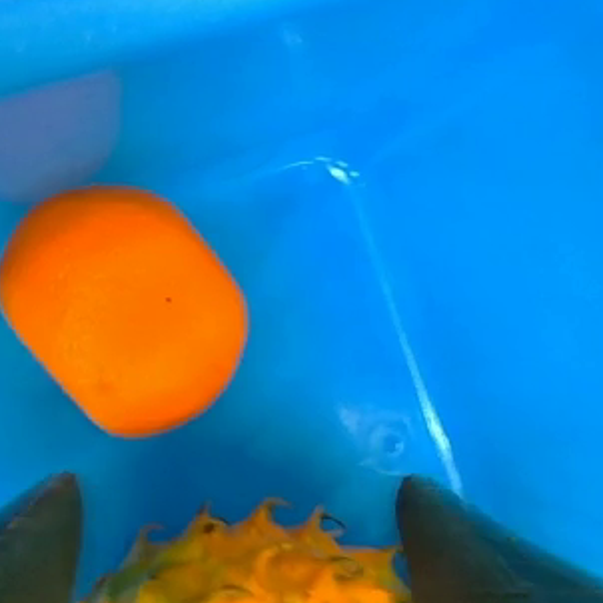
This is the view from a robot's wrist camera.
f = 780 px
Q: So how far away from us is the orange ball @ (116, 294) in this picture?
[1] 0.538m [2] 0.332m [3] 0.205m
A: [3]
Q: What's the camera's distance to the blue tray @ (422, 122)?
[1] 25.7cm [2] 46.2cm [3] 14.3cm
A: [1]
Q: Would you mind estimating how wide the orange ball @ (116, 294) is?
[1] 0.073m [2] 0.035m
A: [1]
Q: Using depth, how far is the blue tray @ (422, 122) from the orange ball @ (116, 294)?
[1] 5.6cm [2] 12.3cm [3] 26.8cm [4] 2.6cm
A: [2]
